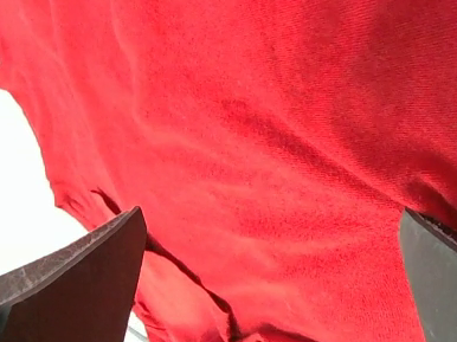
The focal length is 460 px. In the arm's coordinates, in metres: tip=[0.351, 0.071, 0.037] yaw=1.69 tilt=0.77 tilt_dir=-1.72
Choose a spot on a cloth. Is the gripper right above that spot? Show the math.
Cloth: pixel (275, 62)
Going straight down, the gripper lands at: (324, 182)
Offset right in the picture ≈ -0.023 m
Offset up in the picture ≈ 0.039 m
Picture right, in the arm's axes = (cos(yaw), sin(yaw)) = (cos(1.69), sin(1.69)) = (-0.119, 0.993)
Picture up, in the arm's axes = (-sin(yaw), cos(yaw)) = (-0.993, -0.119)
Move = offset right × picture right + offset up × picture up = -0.023 × (-0.119, 0.993) + 0.039 × (-0.993, -0.119) = (-0.036, -0.027) m
Target = tip + move = (0.351, 0.071) + (-0.036, -0.027) = (0.315, 0.044) m
Distance to move = √((-0.036)² + (-0.027)²) = 0.045 m
Lined up (within 0.02 m)? 0.045 ≥ 0.02, so no
